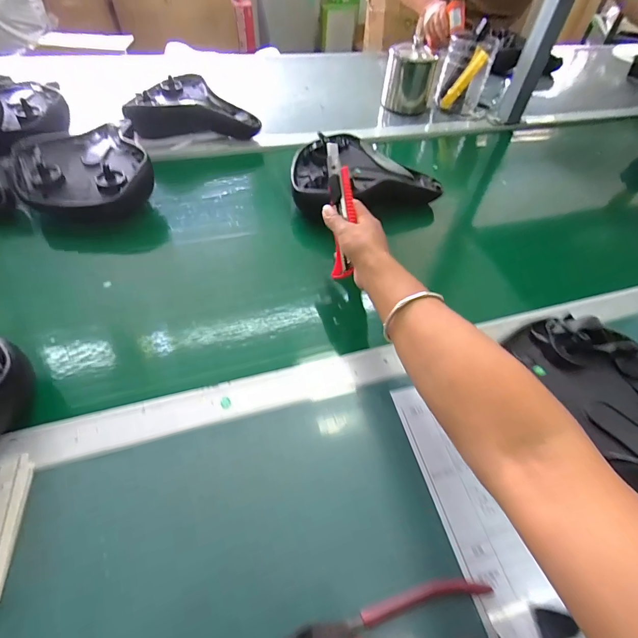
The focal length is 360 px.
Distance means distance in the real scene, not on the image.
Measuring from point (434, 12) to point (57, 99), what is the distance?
1196 millimetres

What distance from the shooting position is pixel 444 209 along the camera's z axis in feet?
3.528

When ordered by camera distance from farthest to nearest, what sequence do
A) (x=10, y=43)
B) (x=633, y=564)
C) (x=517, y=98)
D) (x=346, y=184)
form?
(x=10, y=43)
(x=517, y=98)
(x=346, y=184)
(x=633, y=564)

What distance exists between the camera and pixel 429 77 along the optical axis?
2.755ft

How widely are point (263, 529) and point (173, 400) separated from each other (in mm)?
171

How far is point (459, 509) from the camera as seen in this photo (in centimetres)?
32.5

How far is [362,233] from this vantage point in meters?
0.399

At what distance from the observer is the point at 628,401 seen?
1.151 ft

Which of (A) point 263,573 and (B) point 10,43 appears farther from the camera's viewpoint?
(B) point 10,43

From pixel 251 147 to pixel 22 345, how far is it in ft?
2.227

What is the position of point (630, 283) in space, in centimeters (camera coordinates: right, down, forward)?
(87.2, -10.1, 101.8)

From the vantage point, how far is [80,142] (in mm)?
579

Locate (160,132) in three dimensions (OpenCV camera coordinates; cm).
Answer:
(-30.7, -36.0, 70.3)

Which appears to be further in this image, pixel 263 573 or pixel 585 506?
pixel 263 573

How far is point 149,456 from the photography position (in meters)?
0.373

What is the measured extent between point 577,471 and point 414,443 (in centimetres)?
17.3

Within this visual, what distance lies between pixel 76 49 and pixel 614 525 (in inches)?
101.13

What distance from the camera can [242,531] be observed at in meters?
0.388

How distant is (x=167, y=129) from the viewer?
0.702 m

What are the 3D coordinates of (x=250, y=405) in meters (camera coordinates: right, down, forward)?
(-0.071, 0.090, 0.380)

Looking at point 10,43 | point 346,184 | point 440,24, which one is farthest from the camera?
point 10,43

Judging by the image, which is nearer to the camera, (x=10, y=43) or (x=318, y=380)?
(x=318, y=380)

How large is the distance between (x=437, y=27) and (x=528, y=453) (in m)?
1.482
